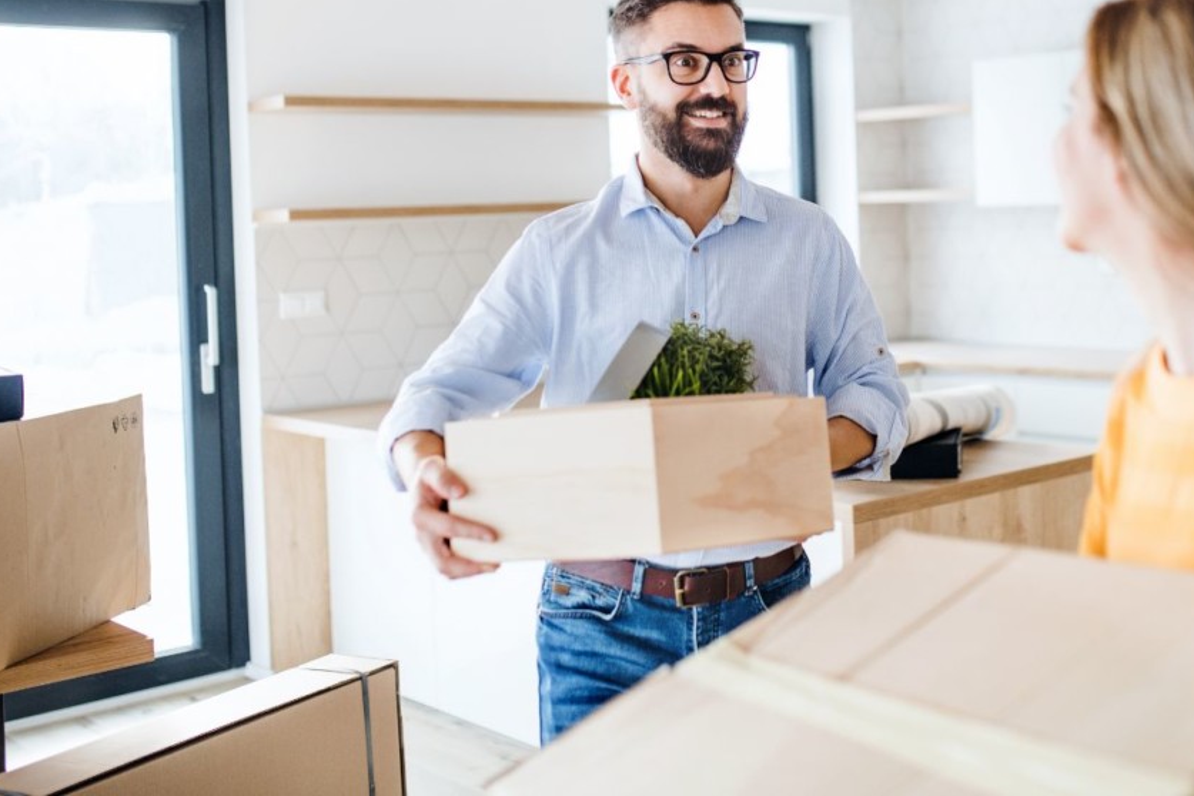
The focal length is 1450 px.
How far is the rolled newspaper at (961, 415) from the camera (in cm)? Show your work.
Endpoints: (907, 415), (1014, 410)
Actual span ~ 24.2 cm
Apparent span = sqrt((1014 - 907)**2 + (415 - 410)**2) = 107 px
Depth = focal length * actual span / apparent span = 1450 * 24.2 / 107 = 327.9 cm
